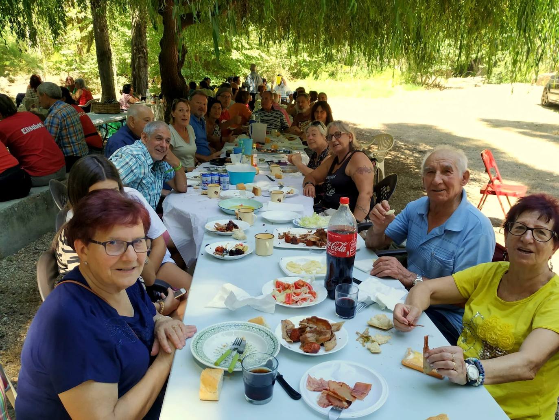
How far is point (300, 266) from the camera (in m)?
2.229
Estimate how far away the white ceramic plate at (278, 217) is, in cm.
297.3
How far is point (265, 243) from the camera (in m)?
2.316
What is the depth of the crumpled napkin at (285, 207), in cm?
325.2
